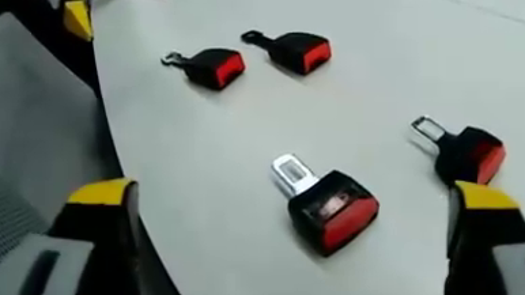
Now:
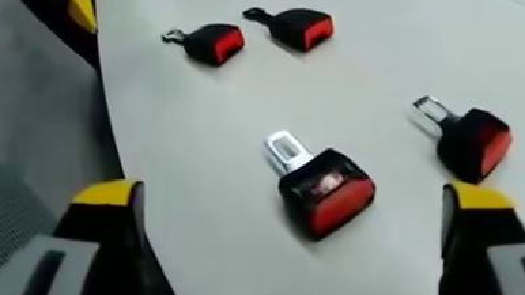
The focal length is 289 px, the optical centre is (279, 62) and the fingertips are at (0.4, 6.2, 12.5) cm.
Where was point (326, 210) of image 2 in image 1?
[334, 228]
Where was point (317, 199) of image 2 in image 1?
[325, 218]
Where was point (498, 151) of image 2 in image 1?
[492, 166]
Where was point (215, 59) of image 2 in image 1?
[216, 83]
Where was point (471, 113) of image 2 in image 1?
[466, 131]
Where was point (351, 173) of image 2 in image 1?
[356, 192]
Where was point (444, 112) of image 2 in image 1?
[440, 130]
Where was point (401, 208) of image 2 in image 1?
[404, 223]
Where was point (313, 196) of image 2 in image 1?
[321, 216]
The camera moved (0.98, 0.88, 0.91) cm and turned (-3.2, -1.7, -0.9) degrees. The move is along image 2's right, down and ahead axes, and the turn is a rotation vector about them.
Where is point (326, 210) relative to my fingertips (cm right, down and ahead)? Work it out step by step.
In image 1: (334, 228)
Lens distortion: too large to triangulate
Depth ≈ 14.8 cm
Right of the camera ≈ 2.7 cm
Down from the camera ≈ 8.5 cm
Offset = (right, down, depth) - fingertips = (2.7, 8.5, 14.8) - (0.4, 6.2, 12.5) = (2.3, 2.3, 2.3) cm
Would closing now pinch that exact spot? no
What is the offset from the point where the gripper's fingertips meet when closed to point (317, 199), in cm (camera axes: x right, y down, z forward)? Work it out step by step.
In image 1: (325, 218)
Lens distortion: too large to triangulate
Depth ≈ 15.2 cm
Right of the camera ≈ 2.2 cm
Down from the camera ≈ 7.9 cm
Offset = (right, down, depth) - fingertips = (2.2, 7.9, 15.2) - (0.4, 6.2, 12.5) = (1.8, 1.7, 2.7) cm
Would closing now pinch that exact spot? no
